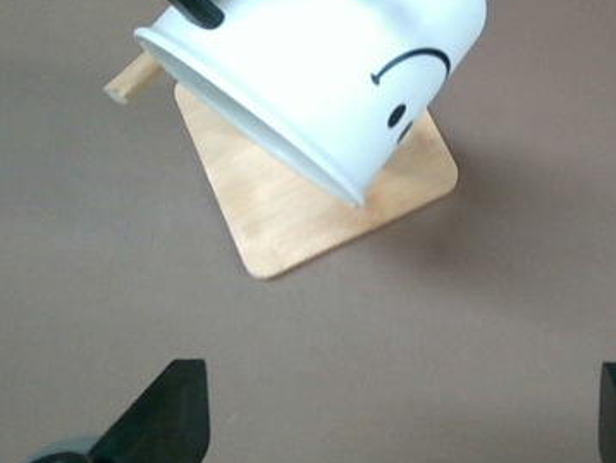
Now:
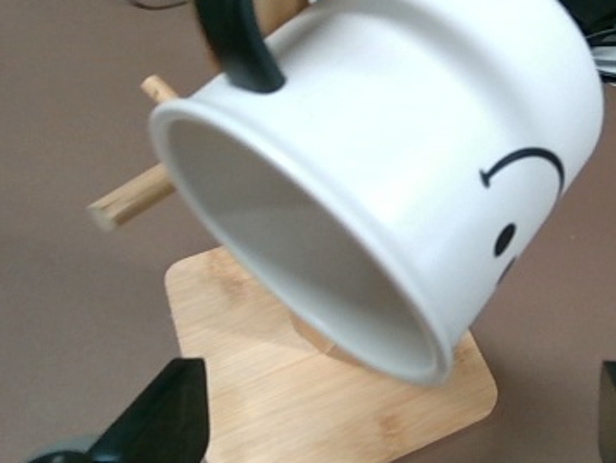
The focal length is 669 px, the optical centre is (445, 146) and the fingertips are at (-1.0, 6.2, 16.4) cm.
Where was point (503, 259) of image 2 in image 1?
[398, 127]
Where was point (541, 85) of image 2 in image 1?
out of view
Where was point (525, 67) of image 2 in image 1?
out of view
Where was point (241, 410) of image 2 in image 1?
[253, 196]
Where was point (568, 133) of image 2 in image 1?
[451, 30]
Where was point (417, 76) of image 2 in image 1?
[322, 6]
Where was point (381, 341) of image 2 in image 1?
[325, 183]
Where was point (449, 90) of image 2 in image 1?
[348, 14]
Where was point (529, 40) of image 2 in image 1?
out of view
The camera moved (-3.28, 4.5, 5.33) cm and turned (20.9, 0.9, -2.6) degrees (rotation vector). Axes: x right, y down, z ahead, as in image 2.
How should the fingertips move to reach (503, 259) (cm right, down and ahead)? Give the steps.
Match in image 1: (398, 127)
Lens distortion: small
With the camera's turn undone = (398, 127) rotated by (-20.9, -0.9, 2.6) degrees = (379, 377)
Shift in x = 379 − 503 = -124 px
Pixels from centre = 379 − 445 = -66 px
Depth = (focal length × move right − pixels from centre × move ahead) / shift = (669 × (-3.28) − (-66) × 5.33) / (-124) = (-2194.32 − (-351.78)) / (-124) = -1842.54 / (-124) = 14.9 cm
Right of the camera = (x − centre x) × depth / focal length = (503 − 445) × 14.9 / 669 = 1.3 cm
Down from the camera = (y − centre y) × depth / focal length = (259 − 146) × 14.9 / 669 = 2.5 cm
From the fingertips = (right, down, depth) − fingertips = (1.3, 2.5, 14.9) − (-1.0, 6.2, 16.4) = (2.3, -3.7, -1.5) cm
Would the fingertips close on that exact spot? no
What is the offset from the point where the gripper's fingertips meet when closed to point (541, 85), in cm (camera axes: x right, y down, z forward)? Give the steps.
Match in image 1: out of view, so can't triangulate
Estimated depth ≈ 15.9 cm
Right of the camera = (x − centre x) × depth / focal length = (541 − 445) × 15.9 / 669 = 2.3 cm
Down from the camera = (y − centre y) × depth / focal length = (85 − 146) × 15.9 / 669 = -1.4 cm
From the fingertips = (right, down, depth) − fingertips = (2.3, -1.4, 15.9) − (-1.0, 6.2, 16.4) = (3.3, -7.6, -0.5) cm
Would the fingertips close on that exact spot? no
